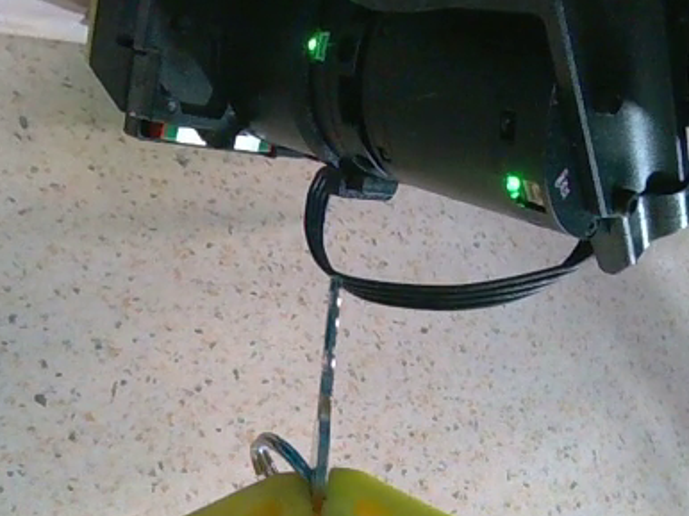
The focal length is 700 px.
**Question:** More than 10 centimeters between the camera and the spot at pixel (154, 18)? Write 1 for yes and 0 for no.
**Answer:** 1

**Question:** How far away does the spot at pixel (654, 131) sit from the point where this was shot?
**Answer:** Approximately 13.5 centimeters.

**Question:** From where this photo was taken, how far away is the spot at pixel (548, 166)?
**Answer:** Roughly 12.9 centimeters from the viewpoint.

